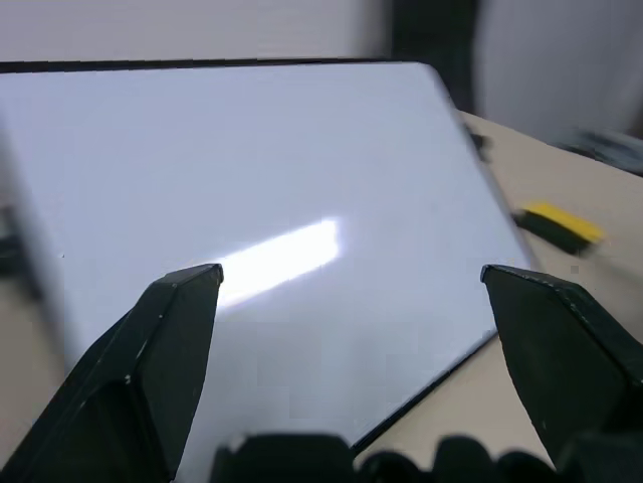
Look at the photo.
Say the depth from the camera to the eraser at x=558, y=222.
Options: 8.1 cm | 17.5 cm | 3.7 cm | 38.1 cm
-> 38.1 cm
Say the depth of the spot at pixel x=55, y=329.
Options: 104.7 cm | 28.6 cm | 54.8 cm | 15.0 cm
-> 15.0 cm
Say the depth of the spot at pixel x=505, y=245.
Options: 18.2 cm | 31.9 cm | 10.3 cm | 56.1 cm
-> 31.9 cm
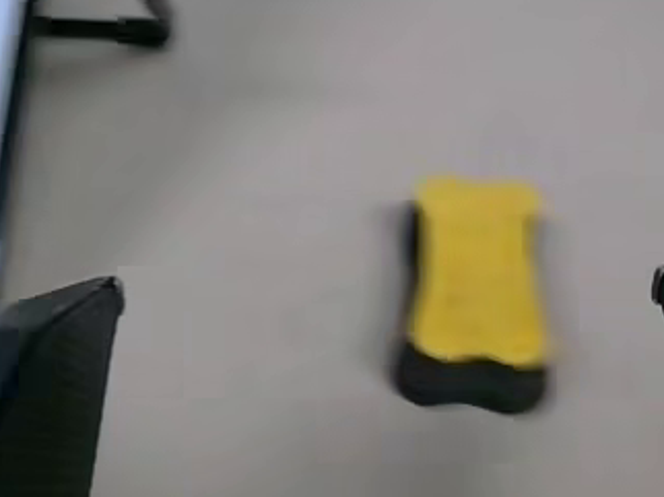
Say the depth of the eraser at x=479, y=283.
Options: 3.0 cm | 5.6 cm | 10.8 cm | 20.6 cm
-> 20.6 cm
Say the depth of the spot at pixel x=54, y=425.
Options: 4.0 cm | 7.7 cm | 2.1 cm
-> 7.7 cm
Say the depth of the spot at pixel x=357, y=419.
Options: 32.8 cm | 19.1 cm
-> 19.1 cm
